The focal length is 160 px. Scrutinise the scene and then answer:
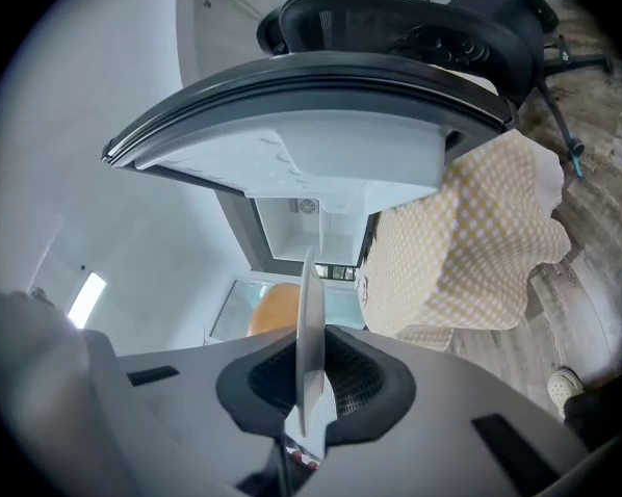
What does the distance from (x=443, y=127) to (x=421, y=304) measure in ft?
0.875

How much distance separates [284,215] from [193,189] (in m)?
1.450

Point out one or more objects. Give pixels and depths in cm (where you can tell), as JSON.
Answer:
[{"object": "orange", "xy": [271, 310], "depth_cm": 12.1}, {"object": "plate", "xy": [311, 321]}]

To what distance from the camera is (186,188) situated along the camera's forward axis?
151.8 cm

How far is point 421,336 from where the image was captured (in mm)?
329

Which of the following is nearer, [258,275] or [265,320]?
[265,320]

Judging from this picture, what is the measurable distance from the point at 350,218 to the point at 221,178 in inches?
25.43

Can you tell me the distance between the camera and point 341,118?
0.095 metres

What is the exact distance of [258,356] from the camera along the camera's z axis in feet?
0.202

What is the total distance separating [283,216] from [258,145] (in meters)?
0.680

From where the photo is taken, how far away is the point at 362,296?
0.729 metres

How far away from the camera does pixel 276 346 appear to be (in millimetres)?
72

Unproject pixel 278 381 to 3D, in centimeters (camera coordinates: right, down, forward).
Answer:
(-1.7, 6.4, 6.2)

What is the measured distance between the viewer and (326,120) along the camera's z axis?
0.098m

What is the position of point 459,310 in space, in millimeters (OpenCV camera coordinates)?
(265, 112, 204)

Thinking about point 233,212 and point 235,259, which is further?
point 235,259

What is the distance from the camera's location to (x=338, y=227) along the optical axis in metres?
0.865

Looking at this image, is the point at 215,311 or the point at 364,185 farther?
the point at 215,311
